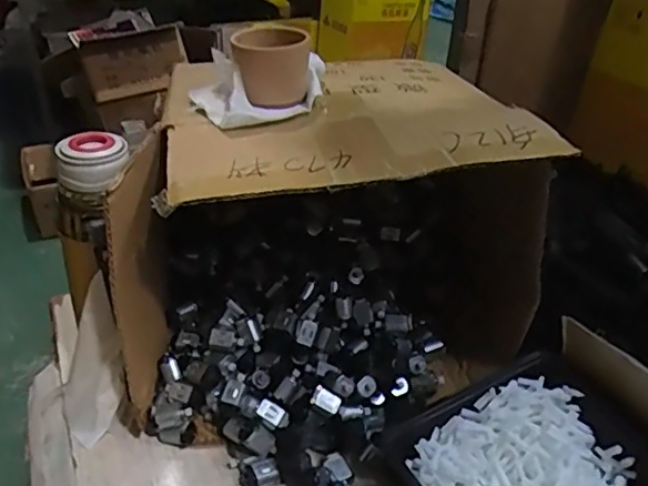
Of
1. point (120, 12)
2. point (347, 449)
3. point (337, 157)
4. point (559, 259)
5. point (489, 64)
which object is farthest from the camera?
point (120, 12)

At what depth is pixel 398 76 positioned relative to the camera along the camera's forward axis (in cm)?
59.1

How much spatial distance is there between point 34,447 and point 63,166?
23.9cm

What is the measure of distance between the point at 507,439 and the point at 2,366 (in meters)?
1.397

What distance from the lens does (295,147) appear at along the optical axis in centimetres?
45.4

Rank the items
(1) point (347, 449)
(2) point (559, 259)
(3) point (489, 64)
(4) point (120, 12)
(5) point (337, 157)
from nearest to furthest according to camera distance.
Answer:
(5) point (337, 157), (1) point (347, 449), (2) point (559, 259), (3) point (489, 64), (4) point (120, 12)

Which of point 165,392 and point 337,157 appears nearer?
point 337,157

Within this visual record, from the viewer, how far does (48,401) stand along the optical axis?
53.9 cm

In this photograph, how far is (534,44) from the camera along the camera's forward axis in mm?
717

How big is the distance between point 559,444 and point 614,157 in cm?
39.2

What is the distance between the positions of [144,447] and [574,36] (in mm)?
637

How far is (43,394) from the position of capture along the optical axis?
21.71 inches

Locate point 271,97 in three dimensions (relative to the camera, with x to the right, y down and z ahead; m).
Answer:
(-0.042, -0.117, 0.504)

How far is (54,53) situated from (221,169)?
5.498 feet

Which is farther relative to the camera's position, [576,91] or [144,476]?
[576,91]

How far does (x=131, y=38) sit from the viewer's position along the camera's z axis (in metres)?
1.862

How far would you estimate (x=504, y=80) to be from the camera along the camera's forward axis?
722 mm

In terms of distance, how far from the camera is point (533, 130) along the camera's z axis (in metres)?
0.476

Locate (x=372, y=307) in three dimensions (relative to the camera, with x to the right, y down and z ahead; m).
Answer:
(0.042, 0.056, 0.542)

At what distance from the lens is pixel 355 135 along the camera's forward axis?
0.478m

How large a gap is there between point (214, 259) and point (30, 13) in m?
1.974

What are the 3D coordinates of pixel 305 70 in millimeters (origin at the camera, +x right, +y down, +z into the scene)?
(-15, -141, 513)

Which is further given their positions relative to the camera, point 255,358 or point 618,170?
point 618,170
